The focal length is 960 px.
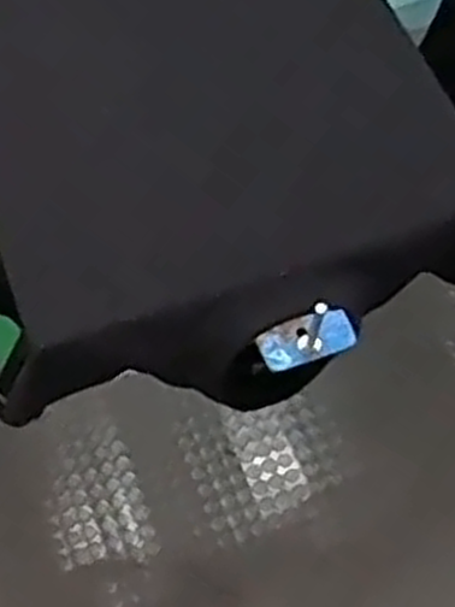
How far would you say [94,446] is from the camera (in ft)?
5.107

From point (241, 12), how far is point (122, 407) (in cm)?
77.5

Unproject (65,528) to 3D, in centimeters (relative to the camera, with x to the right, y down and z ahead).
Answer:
(-25.6, 35.4, 149.8)

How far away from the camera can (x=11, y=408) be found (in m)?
0.768

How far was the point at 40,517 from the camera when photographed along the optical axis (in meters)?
1.509

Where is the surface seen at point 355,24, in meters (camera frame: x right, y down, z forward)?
(0.123, -0.270, 0.944)

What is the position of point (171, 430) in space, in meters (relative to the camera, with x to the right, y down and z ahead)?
(-0.091, 0.205, 1.543)

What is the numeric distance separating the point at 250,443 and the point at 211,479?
0.310ft

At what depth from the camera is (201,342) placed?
2.551 feet

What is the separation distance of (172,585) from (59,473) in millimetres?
274

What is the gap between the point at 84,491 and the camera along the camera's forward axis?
153.2cm

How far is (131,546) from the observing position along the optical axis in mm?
1459

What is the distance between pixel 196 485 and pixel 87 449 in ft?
0.647

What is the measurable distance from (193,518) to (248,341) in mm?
775

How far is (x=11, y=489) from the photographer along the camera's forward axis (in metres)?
1.520

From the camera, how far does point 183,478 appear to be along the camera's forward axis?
4.925ft

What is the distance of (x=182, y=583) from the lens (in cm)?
140.7
